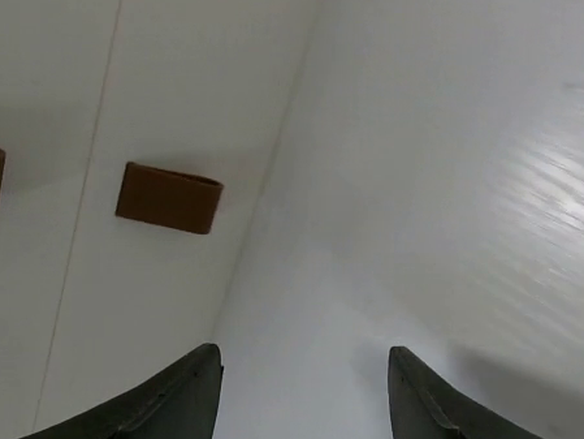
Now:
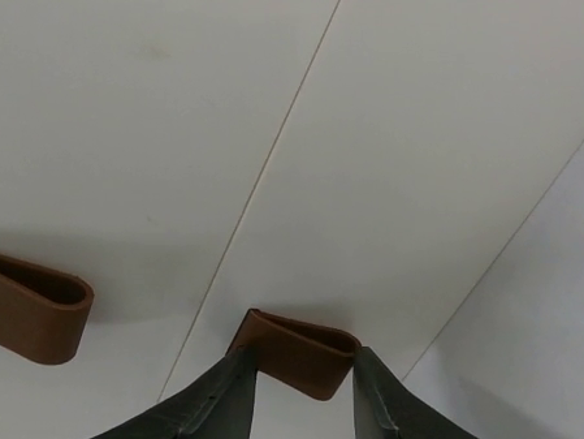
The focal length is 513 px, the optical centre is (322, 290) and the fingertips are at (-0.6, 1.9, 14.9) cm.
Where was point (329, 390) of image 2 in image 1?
[206, 225]
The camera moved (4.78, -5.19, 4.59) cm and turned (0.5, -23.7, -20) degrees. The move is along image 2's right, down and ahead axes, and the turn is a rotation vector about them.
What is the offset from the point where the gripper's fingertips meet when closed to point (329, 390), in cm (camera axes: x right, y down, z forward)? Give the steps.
In image 1: (206, 225)
Lens distortion: small
Corrected for the turn = (206, 225) rotated by (-0.5, 23.7, 20) degrees = (446, 231)
Disparity in y = 231 - 390 = -159 px
Pixels from centre = 231 - 290 = -59 px
Depth = (focal length * move down - pixels from centre * move ahead) / disparity = (513 * (-5.19) - (-59) * 4.59) / (-159) = (-2662.47 - (-270.81)) / (-159) = -2391.66 / (-159) = 15.0 cm
Right of the camera = (x - centre x) * depth / focal length = (329 - 322) * 15.0 / 513 = 0.2 cm
Down from the camera = (y - centre y) * depth / focal length = (390 - 290) * 15.0 / 513 = 2.9 cm
From the fingertips = (right, down, depth) - fingertips = (0.2, 2.9, 15.0) - (-0.6, 1.9, 14.9) = (0.8, 1.0, 0.1) cm
Between the fingers? yes
